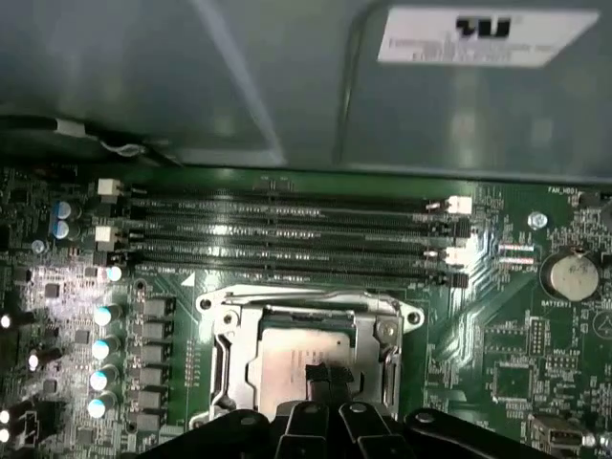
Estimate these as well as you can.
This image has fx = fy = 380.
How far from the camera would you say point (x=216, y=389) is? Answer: Close to 6.6 in.
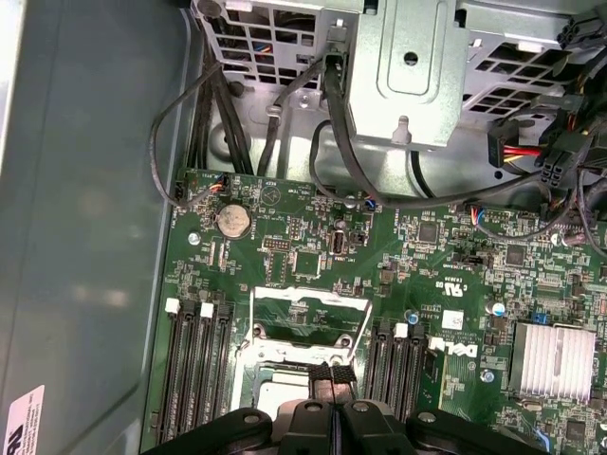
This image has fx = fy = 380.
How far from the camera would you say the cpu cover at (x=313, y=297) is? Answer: Close to 9.3 in.
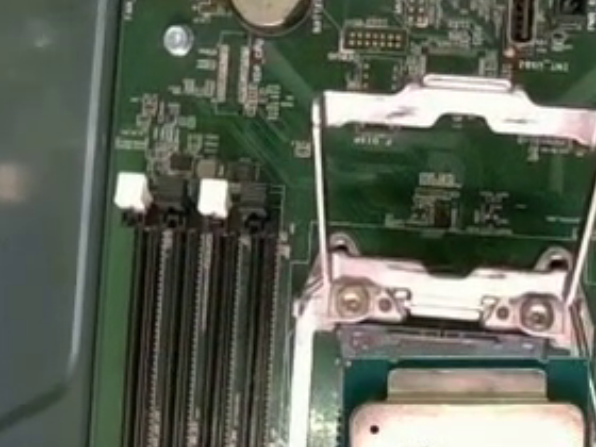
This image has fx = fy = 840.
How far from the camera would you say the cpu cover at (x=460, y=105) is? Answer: Close to 6.5 in.
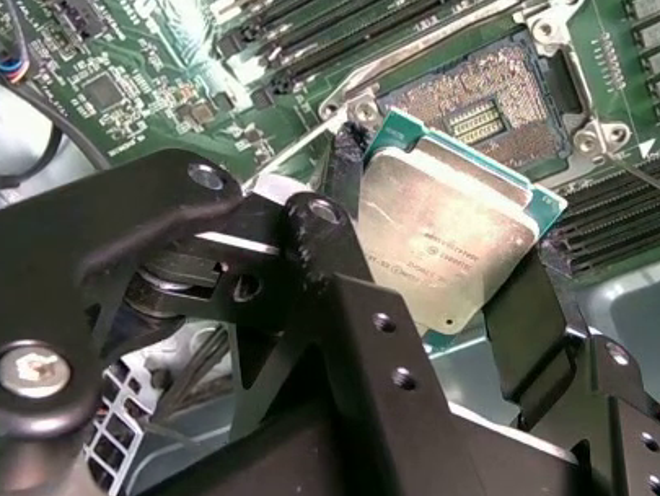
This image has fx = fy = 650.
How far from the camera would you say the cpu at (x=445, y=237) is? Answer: Close to 5.6 in.
